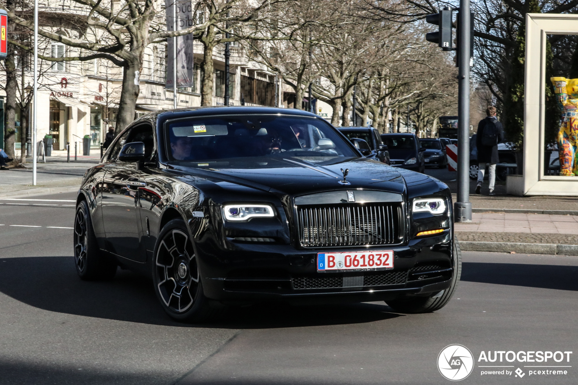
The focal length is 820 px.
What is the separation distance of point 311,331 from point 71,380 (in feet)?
5.87

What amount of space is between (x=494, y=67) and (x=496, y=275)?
38015 mm

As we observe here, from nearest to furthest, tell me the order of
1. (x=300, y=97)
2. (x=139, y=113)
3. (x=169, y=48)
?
(x=169, y=48), (x=300, y=97), (x=139, y=113)

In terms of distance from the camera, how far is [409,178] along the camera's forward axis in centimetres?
582

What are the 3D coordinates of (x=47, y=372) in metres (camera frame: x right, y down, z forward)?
(-1.36, 1.01, 4.61)

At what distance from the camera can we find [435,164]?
43.5m

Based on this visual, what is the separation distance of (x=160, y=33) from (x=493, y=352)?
904 inches

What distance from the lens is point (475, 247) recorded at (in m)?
10.5

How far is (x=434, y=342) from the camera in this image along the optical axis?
17.5ft

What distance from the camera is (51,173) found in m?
27.2

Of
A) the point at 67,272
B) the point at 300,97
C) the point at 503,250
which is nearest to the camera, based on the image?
the point at 67,272

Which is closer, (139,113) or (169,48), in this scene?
(169,48)

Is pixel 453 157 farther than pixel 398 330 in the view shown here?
Yes

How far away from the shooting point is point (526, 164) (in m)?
17.3

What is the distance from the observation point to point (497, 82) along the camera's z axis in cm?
4212

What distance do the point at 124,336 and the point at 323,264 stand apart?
1.43 metres

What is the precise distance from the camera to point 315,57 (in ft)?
143

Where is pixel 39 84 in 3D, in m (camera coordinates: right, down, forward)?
(-10.76, -4.66, 35.25)

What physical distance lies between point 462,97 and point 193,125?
23.8 ft

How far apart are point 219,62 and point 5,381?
57.9m

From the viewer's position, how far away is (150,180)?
6414 mm

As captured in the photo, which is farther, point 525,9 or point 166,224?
point 525,9

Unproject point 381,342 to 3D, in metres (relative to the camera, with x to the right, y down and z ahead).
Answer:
(0.60, 0.97, 5.32)
